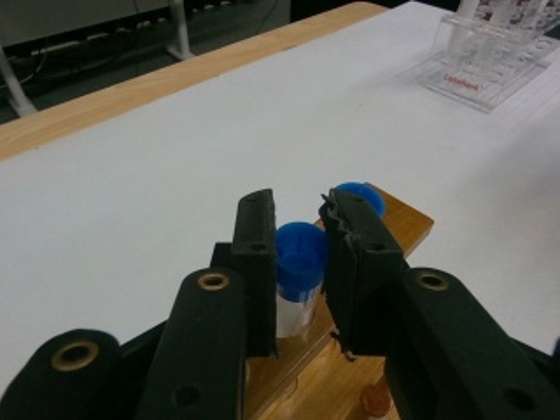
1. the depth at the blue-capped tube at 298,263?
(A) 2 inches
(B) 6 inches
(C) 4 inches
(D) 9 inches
(C)
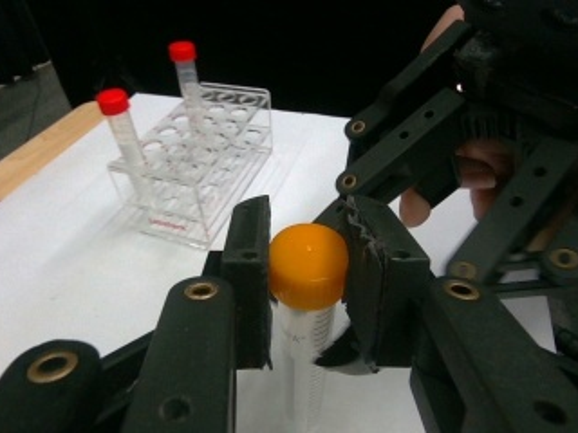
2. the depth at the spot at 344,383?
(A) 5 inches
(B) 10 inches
(B)
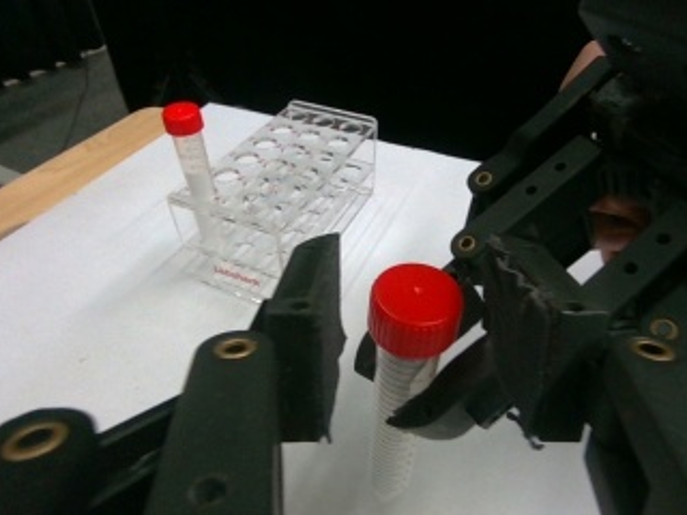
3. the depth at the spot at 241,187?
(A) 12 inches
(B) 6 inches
(A)
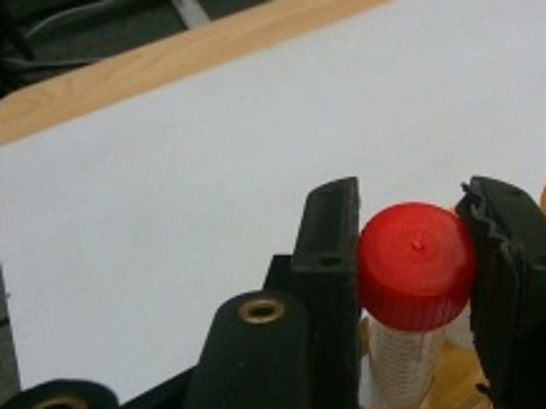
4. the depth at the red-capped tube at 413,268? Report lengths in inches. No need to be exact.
3 inches.
